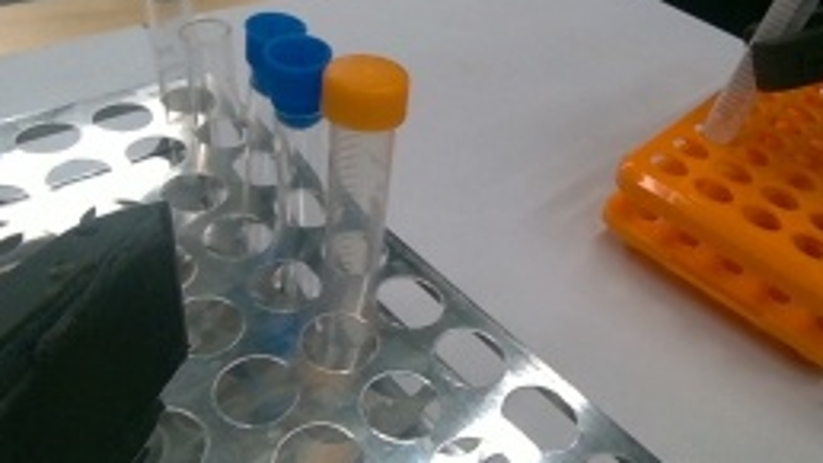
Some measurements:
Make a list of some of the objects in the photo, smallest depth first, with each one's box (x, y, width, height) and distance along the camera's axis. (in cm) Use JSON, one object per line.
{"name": "clear glass test tube", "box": [322, 54, 86, 269], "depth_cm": 16.1}
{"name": "clear glass test tube", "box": [182, 16, 64, 134], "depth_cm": 22.5}

